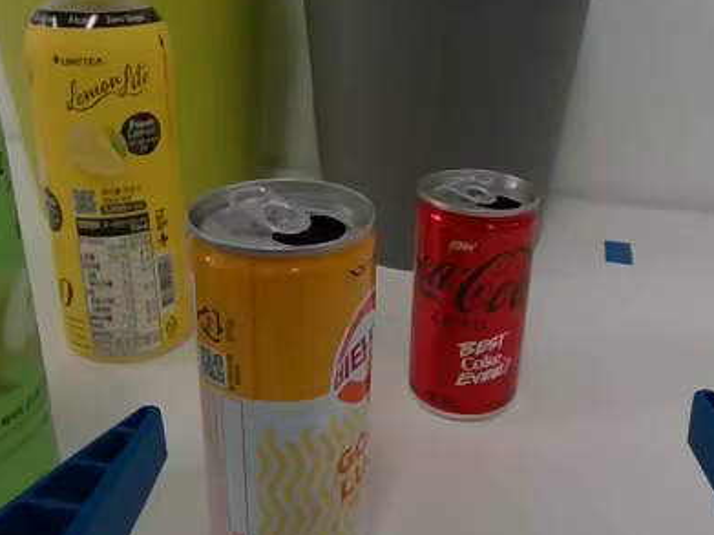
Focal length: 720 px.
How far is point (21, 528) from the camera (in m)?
0.114
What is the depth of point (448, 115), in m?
0.424
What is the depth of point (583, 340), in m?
0.402
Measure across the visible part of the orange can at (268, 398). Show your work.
Real size ≈ 5.1 cm
Edge pixels: (201, 403), (370, 392)
Apparent size = sqrt((370 - 201)^2 + (403 - 392)^2) = 169 px
